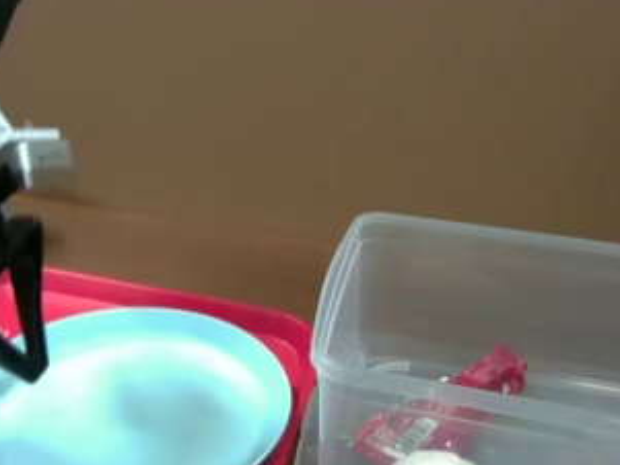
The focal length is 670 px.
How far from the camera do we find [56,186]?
2.269 ft

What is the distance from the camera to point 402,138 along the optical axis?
595 millimetres

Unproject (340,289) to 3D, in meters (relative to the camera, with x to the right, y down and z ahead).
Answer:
(0.015, 0.028, 0.332)

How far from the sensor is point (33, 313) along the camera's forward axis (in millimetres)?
306

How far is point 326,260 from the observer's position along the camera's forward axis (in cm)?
60.3

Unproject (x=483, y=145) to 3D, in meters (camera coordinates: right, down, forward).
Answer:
(0.148, -0.075, 0.581)

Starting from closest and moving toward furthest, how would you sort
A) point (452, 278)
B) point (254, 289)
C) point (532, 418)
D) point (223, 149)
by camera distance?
point (532, 418), point (452, 278), point (254, 289), point (223, 149)

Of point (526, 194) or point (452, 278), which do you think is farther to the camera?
point (526, 194)

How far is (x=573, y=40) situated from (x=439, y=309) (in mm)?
255

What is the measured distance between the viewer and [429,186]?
1.983 feet

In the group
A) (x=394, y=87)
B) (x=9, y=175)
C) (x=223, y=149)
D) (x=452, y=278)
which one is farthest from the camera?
(x=223, y=149)

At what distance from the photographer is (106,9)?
60.8cm

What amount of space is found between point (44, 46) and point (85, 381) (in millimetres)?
373

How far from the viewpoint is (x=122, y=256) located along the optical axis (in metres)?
0.577

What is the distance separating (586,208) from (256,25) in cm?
32.5

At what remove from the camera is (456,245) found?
416mm

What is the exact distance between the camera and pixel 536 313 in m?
0.428

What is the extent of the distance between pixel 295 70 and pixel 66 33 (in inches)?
8.73

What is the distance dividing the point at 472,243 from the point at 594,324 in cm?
9.5

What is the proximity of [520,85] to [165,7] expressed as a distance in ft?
1.024

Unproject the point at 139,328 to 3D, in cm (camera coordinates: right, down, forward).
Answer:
(-11.6, 6.5, 44.8)

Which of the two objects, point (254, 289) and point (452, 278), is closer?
point (452, 278)

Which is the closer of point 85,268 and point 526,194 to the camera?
point 85,268
